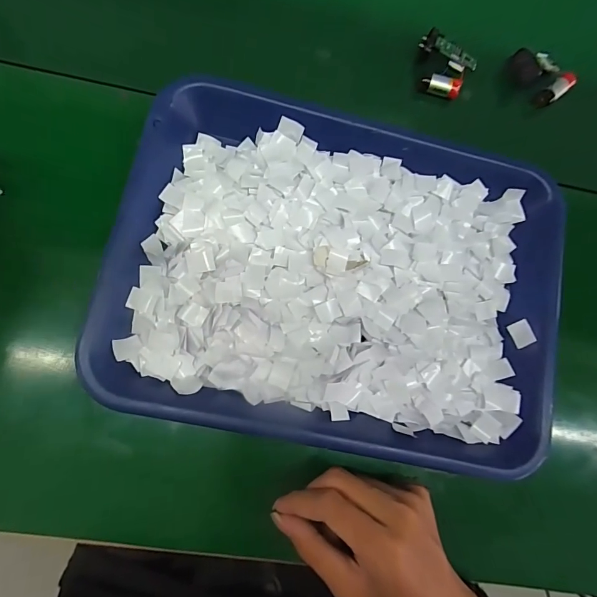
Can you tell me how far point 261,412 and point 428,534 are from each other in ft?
0.435

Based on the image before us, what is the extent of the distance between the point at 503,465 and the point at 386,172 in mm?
245

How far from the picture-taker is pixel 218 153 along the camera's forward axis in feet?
1.018

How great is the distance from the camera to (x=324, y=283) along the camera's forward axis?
294 mm

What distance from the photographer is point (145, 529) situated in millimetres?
373

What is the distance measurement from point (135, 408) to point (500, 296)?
0.960 ft

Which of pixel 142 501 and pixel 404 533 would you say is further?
pixel 142 501

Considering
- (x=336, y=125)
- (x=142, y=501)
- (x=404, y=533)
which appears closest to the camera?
(x=404, y=533)

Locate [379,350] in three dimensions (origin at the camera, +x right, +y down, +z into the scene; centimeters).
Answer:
(6.2, 3.9, 28.9)

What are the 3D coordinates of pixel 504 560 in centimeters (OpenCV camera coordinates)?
(16.5, 21.0, 30.1)

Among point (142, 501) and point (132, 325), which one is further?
point (142, 501)

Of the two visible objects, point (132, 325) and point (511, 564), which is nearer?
point (132, 325)

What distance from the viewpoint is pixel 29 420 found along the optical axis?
34.7cm

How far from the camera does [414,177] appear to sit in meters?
0.319

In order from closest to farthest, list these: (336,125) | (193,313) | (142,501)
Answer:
(193,313), (336,125), (142,501)

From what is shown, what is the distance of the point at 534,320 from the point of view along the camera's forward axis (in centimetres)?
29.8

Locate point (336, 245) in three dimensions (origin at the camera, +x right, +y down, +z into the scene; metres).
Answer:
(0.030, -0.042, 0.299)

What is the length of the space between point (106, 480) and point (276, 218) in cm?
30.7

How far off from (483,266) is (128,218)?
11.02 inches

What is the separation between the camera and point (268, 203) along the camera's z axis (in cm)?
29.7

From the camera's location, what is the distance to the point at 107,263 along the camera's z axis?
259mm

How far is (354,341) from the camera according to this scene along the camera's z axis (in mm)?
282

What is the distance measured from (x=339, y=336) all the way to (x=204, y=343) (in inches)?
3.94
